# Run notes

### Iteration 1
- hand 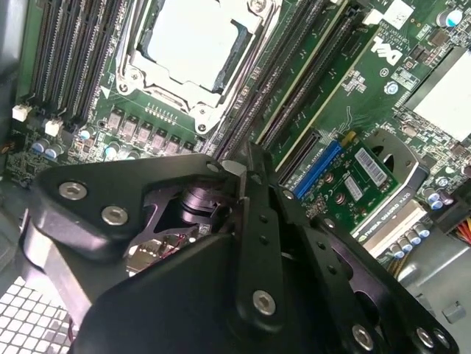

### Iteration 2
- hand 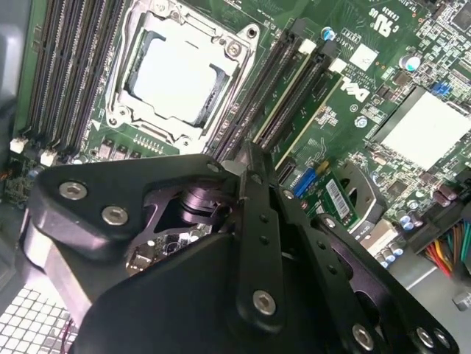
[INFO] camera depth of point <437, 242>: 219 mm.
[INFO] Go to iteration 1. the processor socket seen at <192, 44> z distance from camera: 166 mm.
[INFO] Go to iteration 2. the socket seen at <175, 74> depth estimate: 178 mm.
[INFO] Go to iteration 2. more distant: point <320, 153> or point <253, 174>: Point <320, 153>.
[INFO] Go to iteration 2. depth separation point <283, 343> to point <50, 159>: 137 mm.
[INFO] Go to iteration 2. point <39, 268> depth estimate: 76 mm.
